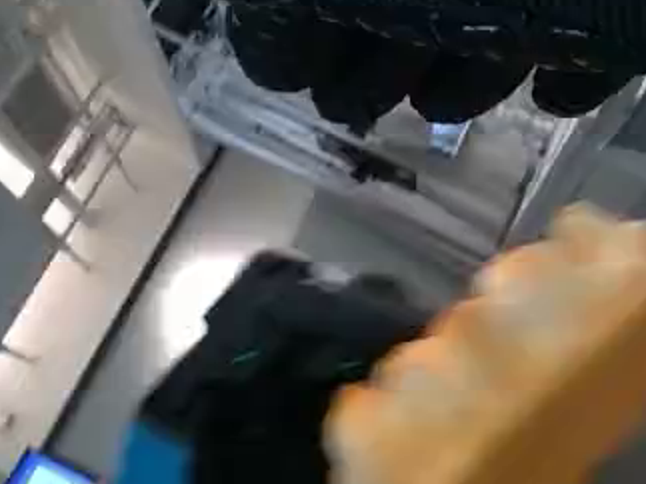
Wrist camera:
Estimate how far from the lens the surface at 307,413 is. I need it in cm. 20.8 cm
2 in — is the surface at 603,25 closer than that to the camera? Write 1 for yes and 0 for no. 0
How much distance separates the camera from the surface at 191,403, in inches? 7.7 in
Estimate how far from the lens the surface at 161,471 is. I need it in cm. 19.1 cm
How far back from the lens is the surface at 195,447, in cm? 19.3 cm
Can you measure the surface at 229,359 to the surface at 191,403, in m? 0.014 m
